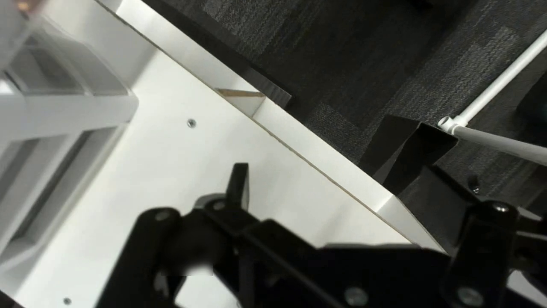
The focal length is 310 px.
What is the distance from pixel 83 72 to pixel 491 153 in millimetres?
1185

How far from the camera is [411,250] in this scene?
95mm

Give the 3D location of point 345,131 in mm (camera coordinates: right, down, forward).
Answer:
(240, -81, 1060)

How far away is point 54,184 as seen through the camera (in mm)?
274

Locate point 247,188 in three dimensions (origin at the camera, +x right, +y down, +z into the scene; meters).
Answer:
(-0.013, 0.015, 0.147)

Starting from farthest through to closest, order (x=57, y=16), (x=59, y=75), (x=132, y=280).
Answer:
(x=57, y=16), (x=59, y=75), (x=132, y=280)

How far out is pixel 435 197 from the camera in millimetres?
143

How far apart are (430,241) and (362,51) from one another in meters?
0.772

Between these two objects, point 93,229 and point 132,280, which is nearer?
point 132,280

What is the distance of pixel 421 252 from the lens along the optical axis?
9.4 cm

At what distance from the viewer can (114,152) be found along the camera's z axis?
27.9cm

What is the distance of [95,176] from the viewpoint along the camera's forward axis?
285 mm

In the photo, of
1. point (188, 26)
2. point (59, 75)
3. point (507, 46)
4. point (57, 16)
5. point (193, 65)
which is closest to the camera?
point (59, 75)

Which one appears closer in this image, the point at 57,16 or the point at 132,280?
the point at 132,280

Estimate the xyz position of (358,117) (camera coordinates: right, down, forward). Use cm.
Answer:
(27.9, -12.6, 104.7)

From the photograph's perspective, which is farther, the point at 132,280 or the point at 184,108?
the point at 184,108

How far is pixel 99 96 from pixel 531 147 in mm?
802

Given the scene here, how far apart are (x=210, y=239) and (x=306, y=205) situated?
0.163 m

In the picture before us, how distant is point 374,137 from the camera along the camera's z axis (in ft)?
3.388

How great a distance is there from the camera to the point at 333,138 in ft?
3.509

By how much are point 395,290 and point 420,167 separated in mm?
826

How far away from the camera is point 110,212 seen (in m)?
0.289

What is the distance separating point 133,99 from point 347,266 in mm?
240
